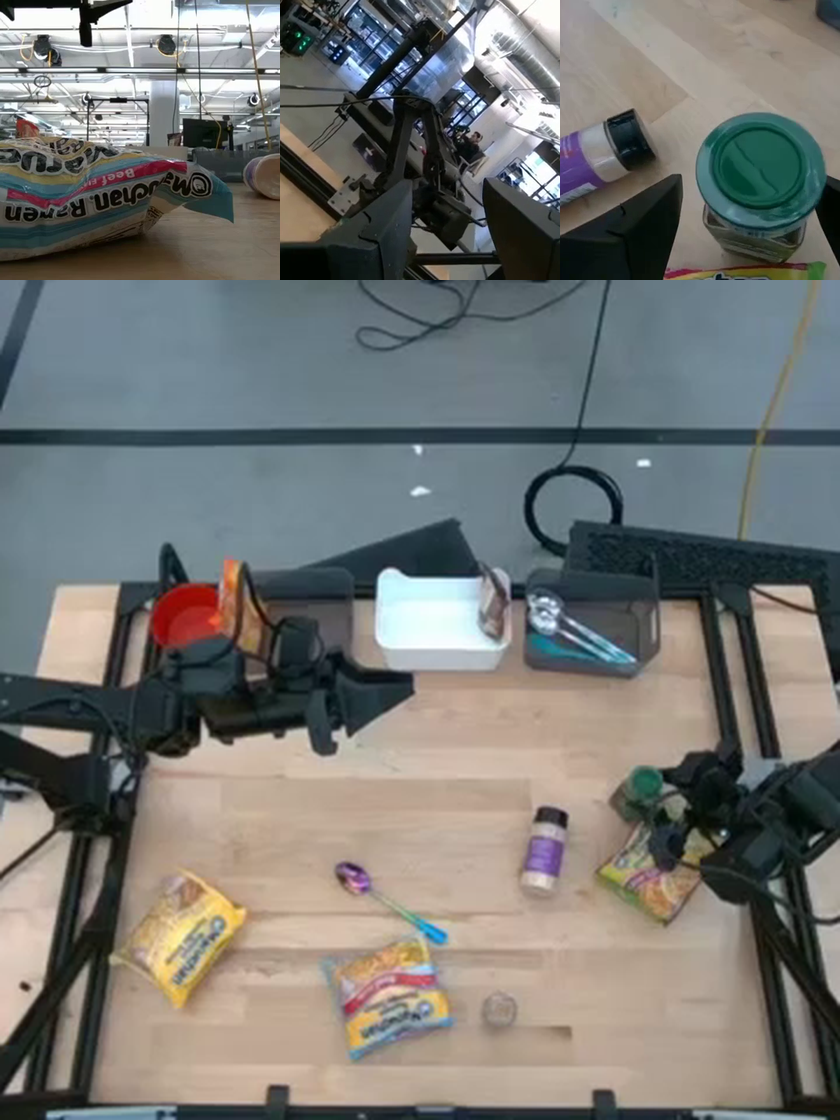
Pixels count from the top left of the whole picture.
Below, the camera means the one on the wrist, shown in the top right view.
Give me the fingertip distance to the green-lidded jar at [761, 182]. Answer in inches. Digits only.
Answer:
1.3
